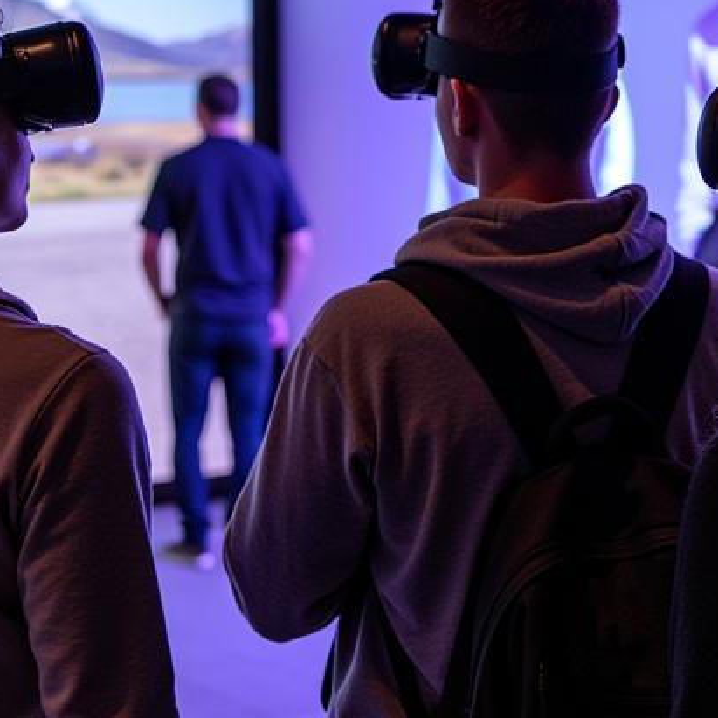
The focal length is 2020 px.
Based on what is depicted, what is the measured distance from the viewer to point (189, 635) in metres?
5.68

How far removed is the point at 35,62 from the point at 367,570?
1.91 feet

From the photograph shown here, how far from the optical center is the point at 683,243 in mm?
5769

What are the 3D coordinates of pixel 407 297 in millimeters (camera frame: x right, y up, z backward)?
(42, 53, -1747)

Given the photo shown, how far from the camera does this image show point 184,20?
7533 millimetres

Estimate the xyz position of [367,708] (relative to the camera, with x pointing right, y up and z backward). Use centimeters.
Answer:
(1, -31, -183)

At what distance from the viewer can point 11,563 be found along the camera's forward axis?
1479mm

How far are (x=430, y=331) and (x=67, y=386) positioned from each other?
40 cm

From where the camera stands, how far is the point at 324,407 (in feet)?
5.74

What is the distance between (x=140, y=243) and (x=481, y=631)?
19.2ft

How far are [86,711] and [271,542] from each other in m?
0.37

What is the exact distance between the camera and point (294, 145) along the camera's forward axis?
7.69 meters

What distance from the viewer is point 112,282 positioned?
7.40 meters

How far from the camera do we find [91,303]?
7320 millimetres

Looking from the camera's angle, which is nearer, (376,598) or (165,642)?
(165,642)

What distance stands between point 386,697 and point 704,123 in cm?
58

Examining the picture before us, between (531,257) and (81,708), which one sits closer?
(81,708)

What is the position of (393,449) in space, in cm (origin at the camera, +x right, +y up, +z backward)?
(3, -8, -173)

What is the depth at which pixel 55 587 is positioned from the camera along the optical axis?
1.45 metres

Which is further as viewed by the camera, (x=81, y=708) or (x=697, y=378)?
(x=697, y=378)

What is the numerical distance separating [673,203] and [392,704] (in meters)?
4.22
